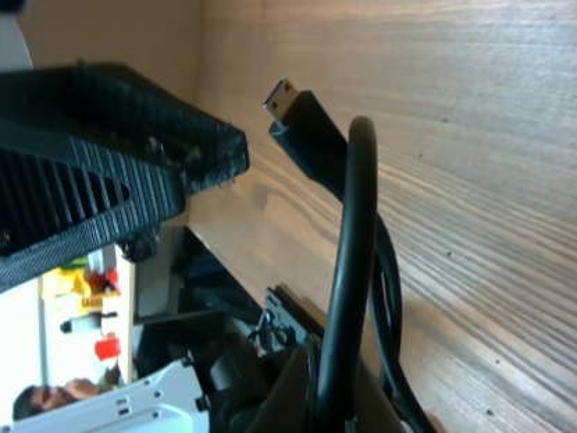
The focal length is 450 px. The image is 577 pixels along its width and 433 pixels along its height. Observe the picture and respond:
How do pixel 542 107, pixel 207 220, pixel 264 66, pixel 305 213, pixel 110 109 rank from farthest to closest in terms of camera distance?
pixel 207 220
pixel 264 66
pixel 305 213
pixel 542 107
pixel 110 109

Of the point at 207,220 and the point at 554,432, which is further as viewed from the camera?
the point at 207,220

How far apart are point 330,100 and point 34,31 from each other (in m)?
0.550

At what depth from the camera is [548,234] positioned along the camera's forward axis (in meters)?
0.296

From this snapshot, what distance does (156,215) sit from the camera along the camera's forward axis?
0.129m

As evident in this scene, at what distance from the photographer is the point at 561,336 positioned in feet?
0.963

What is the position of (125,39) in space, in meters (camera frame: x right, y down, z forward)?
(-0.286, -0.313, 0.815)

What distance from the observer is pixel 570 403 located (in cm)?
29.0

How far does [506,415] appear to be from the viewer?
334 millimetres

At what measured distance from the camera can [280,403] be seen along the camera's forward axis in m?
0.069

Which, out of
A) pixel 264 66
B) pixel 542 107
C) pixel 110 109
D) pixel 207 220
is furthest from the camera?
pixel 207 220

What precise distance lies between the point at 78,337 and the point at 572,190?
249.1cm

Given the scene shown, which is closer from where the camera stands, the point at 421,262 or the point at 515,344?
the point at 515,344

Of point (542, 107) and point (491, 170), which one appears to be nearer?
point (542, 107)

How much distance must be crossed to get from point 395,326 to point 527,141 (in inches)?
8.78

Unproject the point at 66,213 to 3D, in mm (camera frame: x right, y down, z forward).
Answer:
(-65, -1, 139)

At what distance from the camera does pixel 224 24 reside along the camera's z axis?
0.757m

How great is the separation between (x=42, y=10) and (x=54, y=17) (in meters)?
0.019

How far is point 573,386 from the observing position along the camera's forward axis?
288 mm

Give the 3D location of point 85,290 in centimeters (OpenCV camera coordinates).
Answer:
(-92.7, 33.8, 217.1)

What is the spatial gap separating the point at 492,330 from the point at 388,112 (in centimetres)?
21.8

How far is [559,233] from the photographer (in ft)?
0.950

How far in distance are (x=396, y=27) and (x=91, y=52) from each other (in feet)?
1.969
